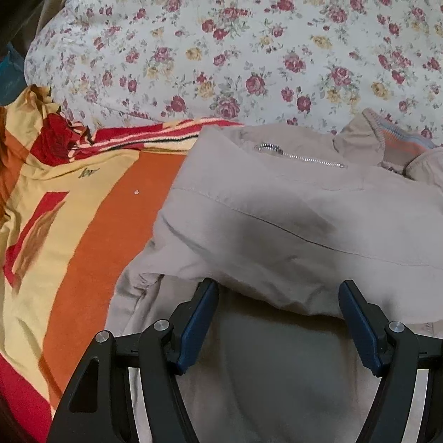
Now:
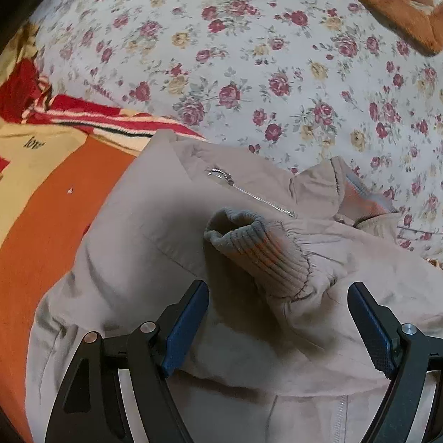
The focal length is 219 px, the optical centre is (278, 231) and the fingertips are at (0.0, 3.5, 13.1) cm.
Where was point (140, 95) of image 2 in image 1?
[177, 107]
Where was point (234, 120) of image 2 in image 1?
[267, 103]
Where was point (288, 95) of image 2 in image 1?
[304, 69]
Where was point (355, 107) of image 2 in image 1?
[366, 63]
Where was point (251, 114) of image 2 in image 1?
[279, 94]
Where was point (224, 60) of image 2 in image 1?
[238, 58]
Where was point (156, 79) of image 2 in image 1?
[186, 90]
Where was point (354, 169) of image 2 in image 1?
[386, 117]
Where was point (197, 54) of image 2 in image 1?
[214, 60]
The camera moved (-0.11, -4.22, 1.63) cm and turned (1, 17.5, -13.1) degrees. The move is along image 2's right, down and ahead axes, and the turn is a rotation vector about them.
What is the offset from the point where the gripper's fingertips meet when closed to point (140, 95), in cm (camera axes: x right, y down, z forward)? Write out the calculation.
Same point in image 1: (177, 107)
Lens distortion: too large to triangulate
Depth by eye ≈ 18.6 cm
Right of the camera ≈ -16.5 cm
Down from the camera ≈ -16.4 cm
From the fingertips = (right, down, depth) − fingertips = (-16.5, -16.4, 18.6) − (0.0, 3.5, 13.1) = (-16.5, -19.9, 5.5) cm
Is that point where the fingertips would close? no
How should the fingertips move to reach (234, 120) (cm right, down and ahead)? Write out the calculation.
Same point in image 1: (267, 103)
Lens distortion: too large to triangulate
Depth by eye ≈ 22.4 cm
Right of the camera ≈ -5.0 cm
Down from the camera ≈ -12.8 cm
From the fingertips = (right, down, depth) − fingertips = (-5.0, -12.8, 22.4) − (0.0, 3.5, 13.1) = (-5.0, -16.3, 9.3) cm
Is that point where the fingertips would close? no
